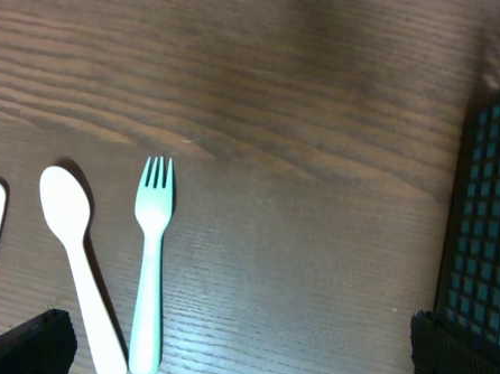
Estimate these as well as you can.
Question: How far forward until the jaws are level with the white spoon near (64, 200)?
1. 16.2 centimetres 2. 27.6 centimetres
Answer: 1

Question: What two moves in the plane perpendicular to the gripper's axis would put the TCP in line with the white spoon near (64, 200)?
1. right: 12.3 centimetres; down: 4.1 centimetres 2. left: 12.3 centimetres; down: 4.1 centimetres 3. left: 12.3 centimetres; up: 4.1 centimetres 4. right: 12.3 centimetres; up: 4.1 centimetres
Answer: 2

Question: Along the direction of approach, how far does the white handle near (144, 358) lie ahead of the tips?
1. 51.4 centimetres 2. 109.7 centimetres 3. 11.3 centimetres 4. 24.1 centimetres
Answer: 3

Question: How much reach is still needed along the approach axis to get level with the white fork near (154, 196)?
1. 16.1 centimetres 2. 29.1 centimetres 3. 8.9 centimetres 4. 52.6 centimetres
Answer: 1

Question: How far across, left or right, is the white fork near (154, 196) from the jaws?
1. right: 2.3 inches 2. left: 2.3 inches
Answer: 2

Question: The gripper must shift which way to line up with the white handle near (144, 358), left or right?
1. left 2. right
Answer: 1

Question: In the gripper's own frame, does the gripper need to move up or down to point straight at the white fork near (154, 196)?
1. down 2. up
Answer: 1

